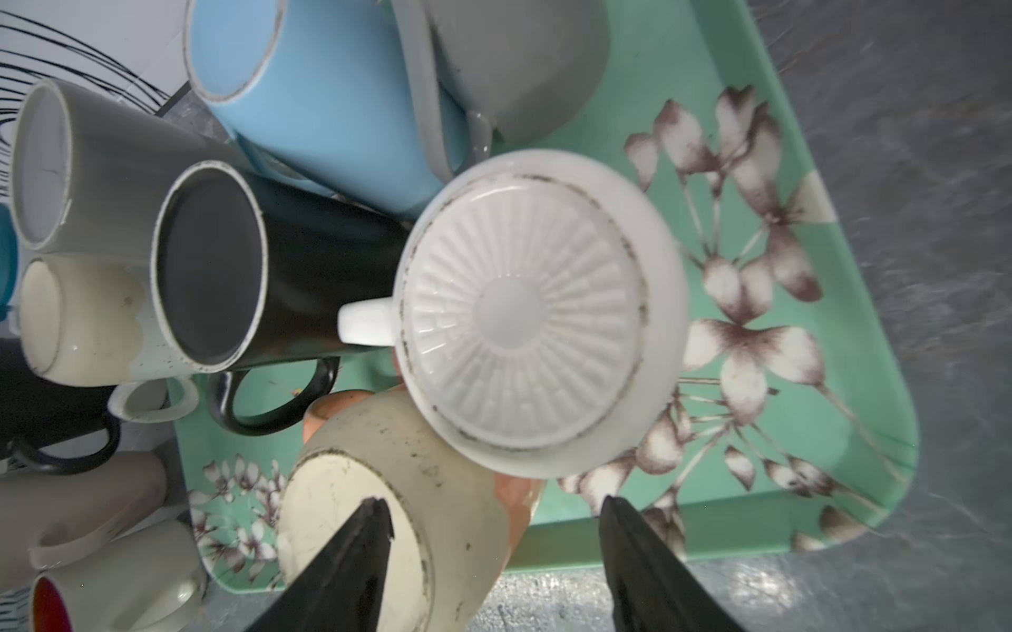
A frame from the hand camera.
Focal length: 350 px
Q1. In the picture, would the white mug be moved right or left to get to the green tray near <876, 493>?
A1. Right.

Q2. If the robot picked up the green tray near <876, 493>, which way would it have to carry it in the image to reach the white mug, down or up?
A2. Up.

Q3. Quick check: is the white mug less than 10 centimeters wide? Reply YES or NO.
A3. YES.

